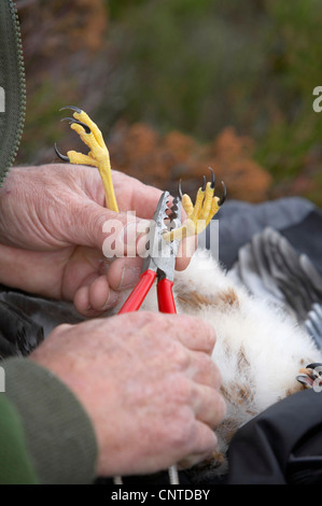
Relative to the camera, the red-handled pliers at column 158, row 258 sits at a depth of 51.2 centimetres.
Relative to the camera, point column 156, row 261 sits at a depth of 51.1 centimetres.
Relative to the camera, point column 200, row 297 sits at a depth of 55.5 centimetres.
